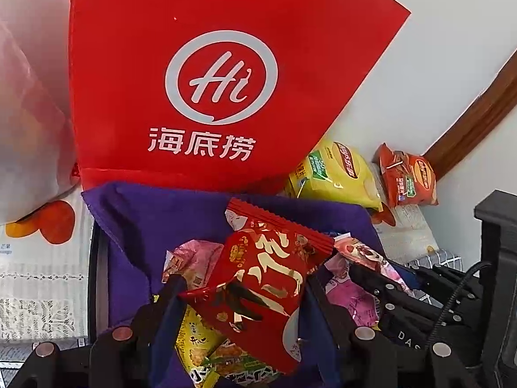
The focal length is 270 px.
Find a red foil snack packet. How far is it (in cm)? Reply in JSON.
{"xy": [251, 296], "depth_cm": 9.9}
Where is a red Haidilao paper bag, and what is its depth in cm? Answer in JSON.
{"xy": [221, 44], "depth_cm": 15.8}
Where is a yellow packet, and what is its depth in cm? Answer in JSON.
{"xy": [332, 172], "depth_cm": 35.8}
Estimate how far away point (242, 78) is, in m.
0.186
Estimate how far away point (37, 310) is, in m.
0.180
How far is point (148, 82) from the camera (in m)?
0.171
